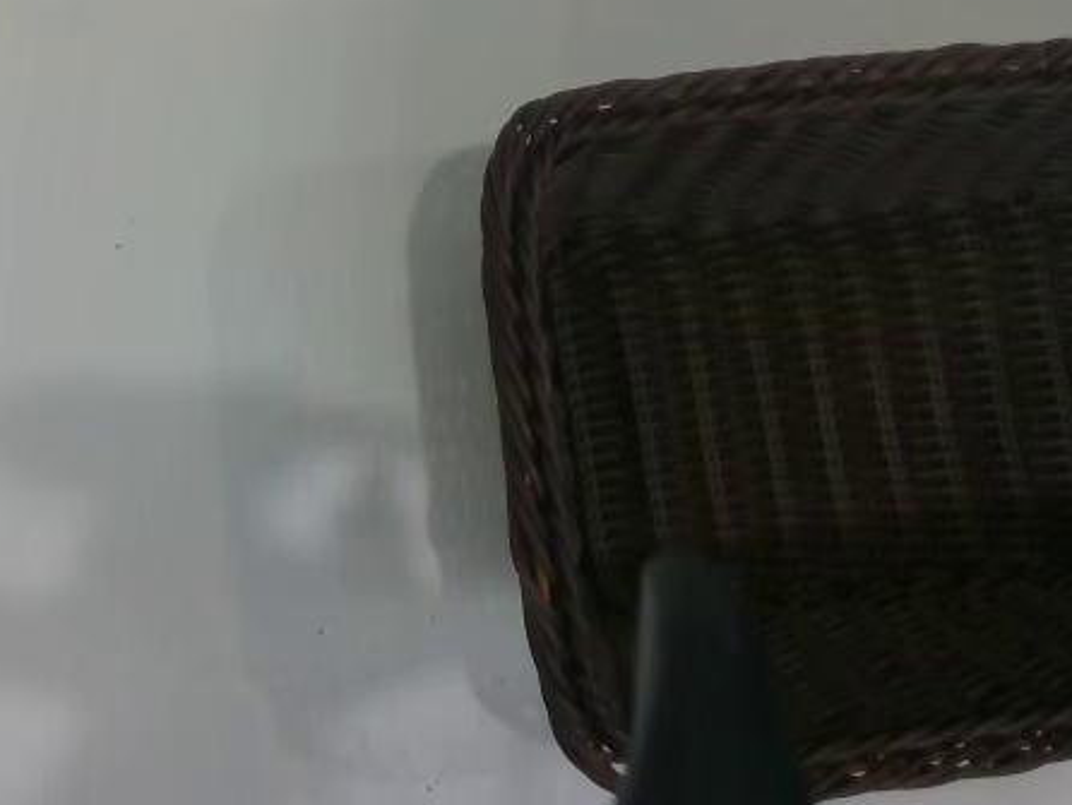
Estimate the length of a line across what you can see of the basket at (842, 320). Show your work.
Physical size ≈ 20.2 cm
Edges: (830, 58), (883, 787)
Size in pixels = √((883 − 830)² + (787 − 58)²) = 731 px
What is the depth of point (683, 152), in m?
0.442
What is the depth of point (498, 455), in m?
0.505
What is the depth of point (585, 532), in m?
0.494
